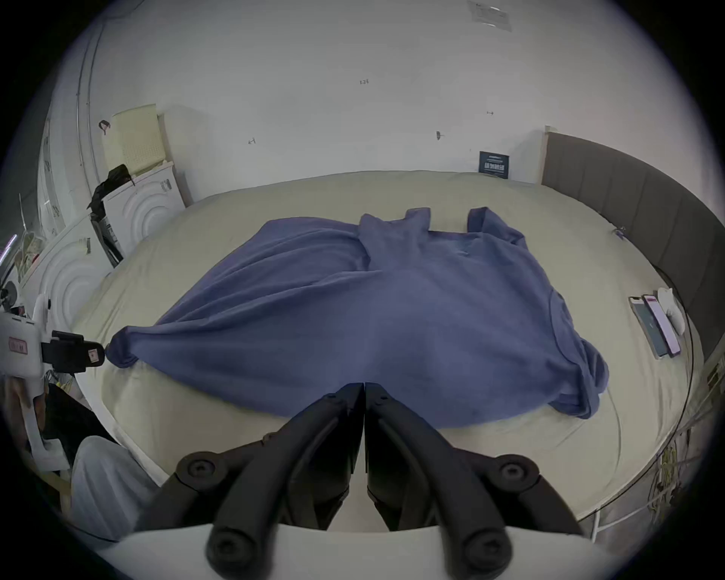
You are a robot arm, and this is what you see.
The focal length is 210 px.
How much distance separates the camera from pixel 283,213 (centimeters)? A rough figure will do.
52
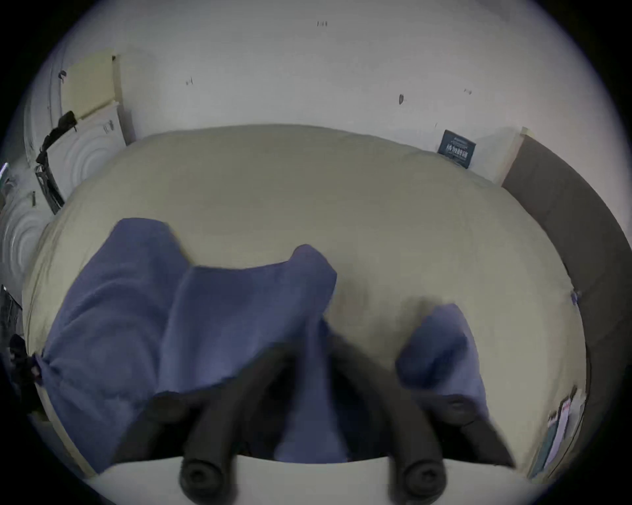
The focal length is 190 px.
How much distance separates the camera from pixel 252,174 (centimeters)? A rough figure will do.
27
